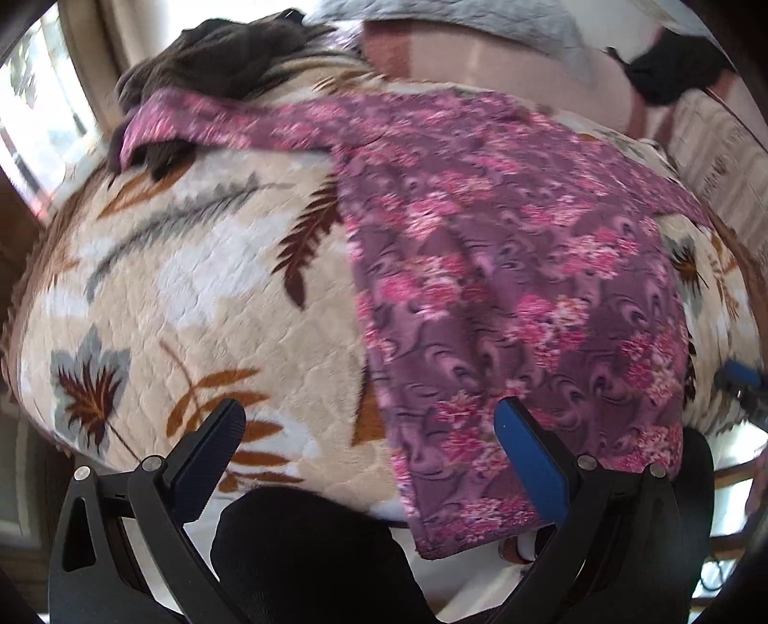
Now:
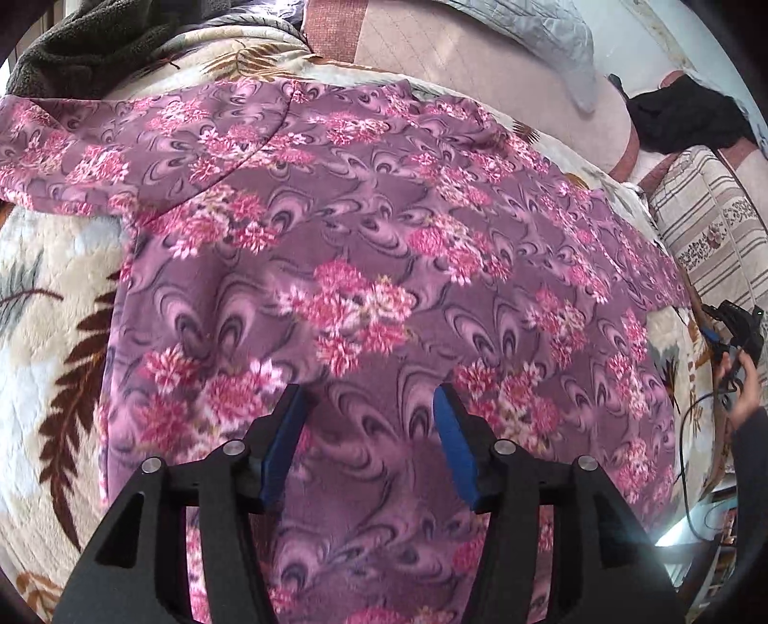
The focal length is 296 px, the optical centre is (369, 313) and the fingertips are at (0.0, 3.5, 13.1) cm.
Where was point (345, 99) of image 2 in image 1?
[421, 101]
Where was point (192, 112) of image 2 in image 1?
[334, 110]
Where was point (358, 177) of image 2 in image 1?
[446, 139]
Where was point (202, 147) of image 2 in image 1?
[355, 126]
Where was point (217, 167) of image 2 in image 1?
[371, 134]
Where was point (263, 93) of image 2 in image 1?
[370, 101]
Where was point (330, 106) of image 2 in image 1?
[414, 106]
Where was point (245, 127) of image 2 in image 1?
[372, 118]
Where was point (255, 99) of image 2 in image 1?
[367, 104]
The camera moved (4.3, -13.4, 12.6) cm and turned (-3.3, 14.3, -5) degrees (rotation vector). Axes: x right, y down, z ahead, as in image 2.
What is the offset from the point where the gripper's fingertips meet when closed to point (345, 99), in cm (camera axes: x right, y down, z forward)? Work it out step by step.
Match in image 1: (421, 101)
Lens distortion: too large to triangulate
Depth: about 22.5 cm
Right of the camera: about -2.2 cm
Down from the camera: about -20.3 cm
From the fingertips = (right, down, depth) - fingertips = (-2.2, -20.3, 22.5) - (0.0, 3.5, 13.1) = (-2.2, -23.8, 9.4) cm
Would closing now pinch that exact spot? no
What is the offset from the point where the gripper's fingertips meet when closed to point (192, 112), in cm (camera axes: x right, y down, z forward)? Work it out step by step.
Match in image 1: (334, 110)
Lens distortion: too large to triangulate
Depth: about 16.4 cm
Right of the camera: about -14.3 cm
Down from the camera: about -16.2 cm
From the fingertips = (right, down, depth) - fingertips = (-14.3, -16.2, 16.4) - (0.0, 3.5, 13.1) = (-14.3, -19.7, 3.3) cm
Would closing now pinch that exact spot? no
